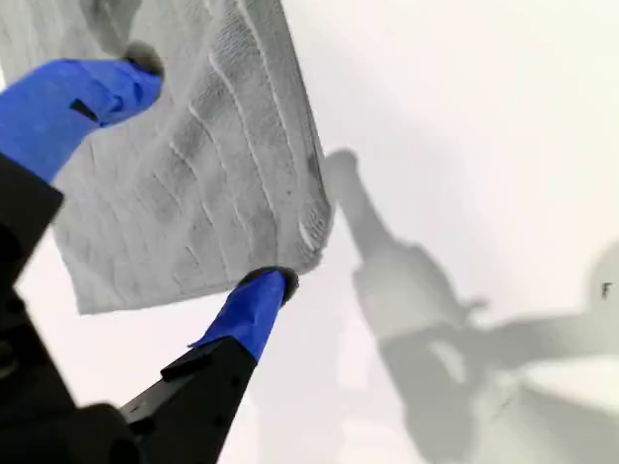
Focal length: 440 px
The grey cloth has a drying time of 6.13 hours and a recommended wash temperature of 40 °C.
Q1. The spot at x=503, y=426 or the towel at pixel x=193, y=172, farther from camera?
A1. the towel at pixel x=193, y=172

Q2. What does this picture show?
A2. A black robotic gripper with blue-covered fingers is at a grey, ribbed cloth lying on a white surface, with shadows falling to the right.

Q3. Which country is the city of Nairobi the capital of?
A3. Nairobi is the capital of Kenya.

Q4. how far is the towel at pixel x=193, y=172 from the spot at x=359, y=191 in real life
A4. 8.8 cm

Q5. By how much does the camera's distance to the spot at x=359, y=191 exceed its distance to the spot at x=508, y=13?
A5. 3.7 cm

Q6. What's the range from the camera to the spot at x=190, y=217?
A6. 23.3 cm

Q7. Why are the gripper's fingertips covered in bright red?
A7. They aren't red; the coverings on the gripper's fingers are blue.

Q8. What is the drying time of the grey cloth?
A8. 6.13 hours

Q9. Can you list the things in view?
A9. There is a grey cloth, a black gripper with blue-covered fingers, a white surface and some shadows.

